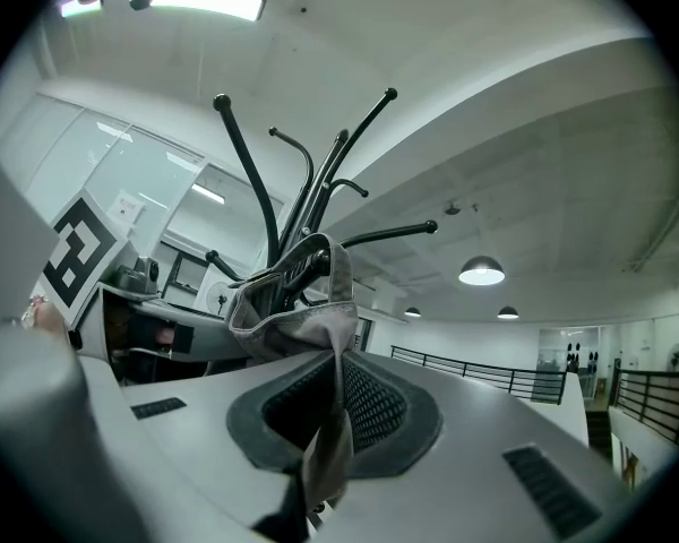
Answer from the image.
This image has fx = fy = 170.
What distance separates the point at <321, 153> from the camera?
Answer: ~1.823 meters
Estimate the camera's range to the point at <390, 162>.
Answer: ~0.769 meters
The point at <263, 190> — depth?
Answer: ~0.190 meters
Tell me which of the point at <220, 334> and the point at <187, 265> is more distant from the lens.
Answer: the point at <187, 265>
How much distance separates the camera from the point at <465, 137>?
Answer: ~0.513 meters
